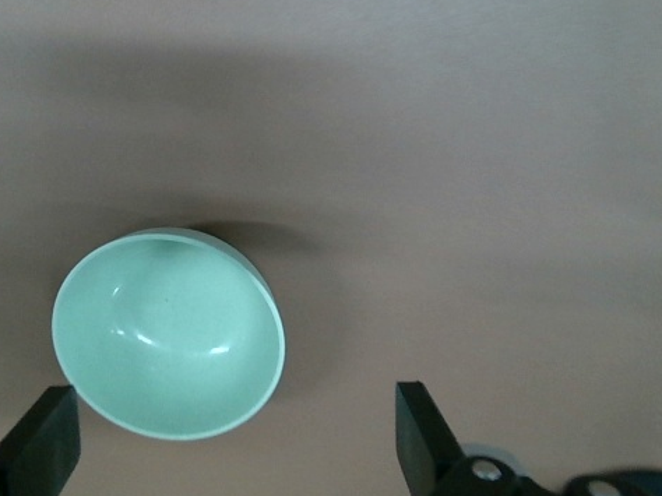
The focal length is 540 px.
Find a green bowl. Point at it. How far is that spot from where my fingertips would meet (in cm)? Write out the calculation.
Where the fingertips would meet: pixel (238, 390), depth ≈ 16.4 cm
Green bowl: pixel (169, 345), depth ≈ 36.5 cm
Ahead = object depth − fingertip depth = 36.5 − 16.4 = 20.1 cm
Right of the fingertips ≈ -6.0 cm
Down from the fingertips ≈ 4.3 cm
Total distance = √(ahead² + right² + down²) = √(20.1² + (-6.0)² + 4.3²) = 21.4 cm
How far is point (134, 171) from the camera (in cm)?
33.4
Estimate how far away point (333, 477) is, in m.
0.40
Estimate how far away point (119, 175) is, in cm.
33.6
